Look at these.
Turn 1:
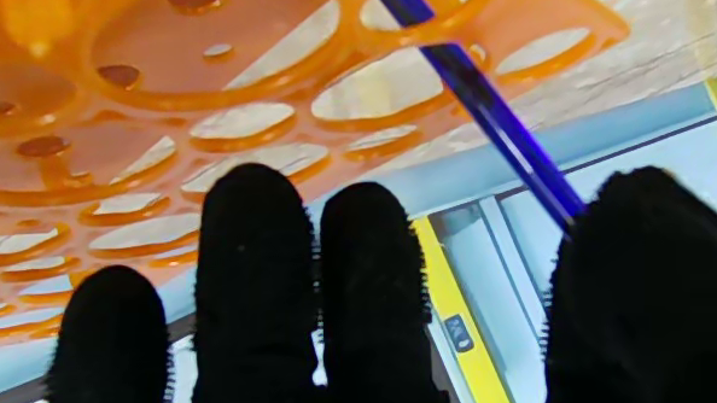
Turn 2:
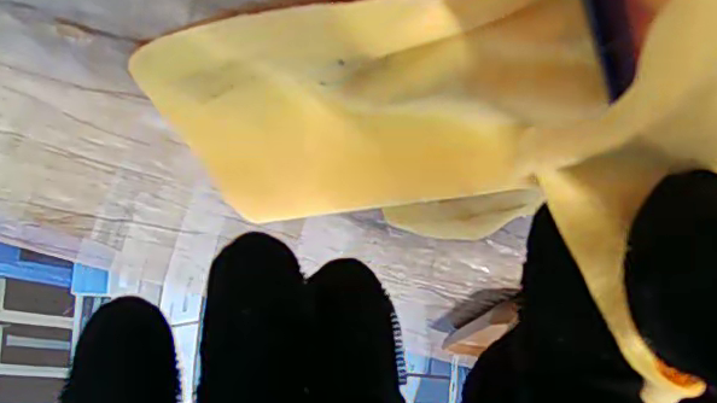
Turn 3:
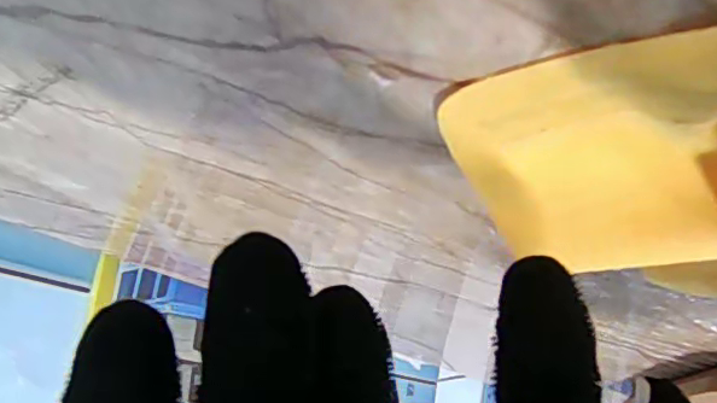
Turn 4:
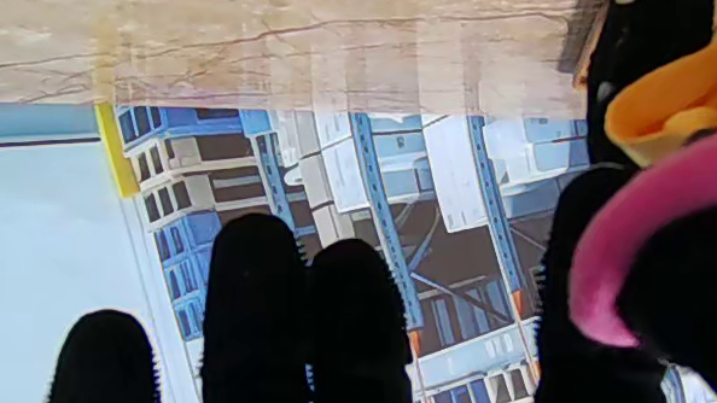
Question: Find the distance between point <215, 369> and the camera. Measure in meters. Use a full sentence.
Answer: From the viewpoint of this photo, point <215, 369> is 0.113 m away.

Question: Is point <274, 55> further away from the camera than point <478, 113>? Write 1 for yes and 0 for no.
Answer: 0

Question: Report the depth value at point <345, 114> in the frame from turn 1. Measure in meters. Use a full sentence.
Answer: Point <345, 114> in the frame from turn 1 sits 0.267 m from the camera.

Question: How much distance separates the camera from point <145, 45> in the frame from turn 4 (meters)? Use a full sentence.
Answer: Point <145, 45> in the frame from turn 4 sits 0.361 m from the camera.

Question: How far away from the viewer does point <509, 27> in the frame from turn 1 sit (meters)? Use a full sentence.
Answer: Point <509, 27> in the frame from turn 1 sits 0.103 m from the camera.

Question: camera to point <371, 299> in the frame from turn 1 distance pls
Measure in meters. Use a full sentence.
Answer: The distance from the camera to point <371, 299> in the frame from turn 1 comes out to 0.104 m.

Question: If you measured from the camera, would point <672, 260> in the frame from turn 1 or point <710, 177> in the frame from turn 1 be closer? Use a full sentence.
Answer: Between point <672, 260> in the frame from turn 1 and point <710, 177> in the frame from turn 1, the lens is nearest to point <672, 260> in the frame from turn 1.

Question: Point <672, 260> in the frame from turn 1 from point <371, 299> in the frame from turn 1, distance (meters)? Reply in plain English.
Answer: Straight-line distance, point <672, 260> in the frame from turn 1 to point <371, 299> in the frame from turn 1: 0.047 m.

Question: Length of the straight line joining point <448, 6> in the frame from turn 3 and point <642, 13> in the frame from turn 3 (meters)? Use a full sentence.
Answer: As the crow flies, point <448, 6> in the frame from turn 3 to point <642, 13> in the frame from turn 3 is 0.029 m.

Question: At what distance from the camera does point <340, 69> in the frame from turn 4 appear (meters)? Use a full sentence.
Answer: Relative to the camera, point <340, 69> in the frame from turn 4 sits at a depth of 0.450 m.

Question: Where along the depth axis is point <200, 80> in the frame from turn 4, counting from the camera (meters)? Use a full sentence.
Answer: Point <200, 80> in the frame from turn 4 sits 0.430 m from the camera.

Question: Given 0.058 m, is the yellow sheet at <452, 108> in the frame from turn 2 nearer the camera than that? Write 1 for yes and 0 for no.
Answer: 0

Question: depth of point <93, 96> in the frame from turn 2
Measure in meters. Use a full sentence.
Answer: Looking through the camera, point <93, 96> in the frame from turn 2 is about 0.170 m away.

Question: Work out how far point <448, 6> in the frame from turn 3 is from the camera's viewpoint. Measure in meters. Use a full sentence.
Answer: Point <448, 6> in the frame from turn 3 is at a depth of 0.109 m.

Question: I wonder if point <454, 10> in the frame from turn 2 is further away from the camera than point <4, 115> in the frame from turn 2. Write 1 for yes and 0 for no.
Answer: 0

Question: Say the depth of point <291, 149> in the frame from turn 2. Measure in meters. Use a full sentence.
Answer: The estimated depth of point <291, 149> in the frame from turn 2 from the camera is 0.156 m.

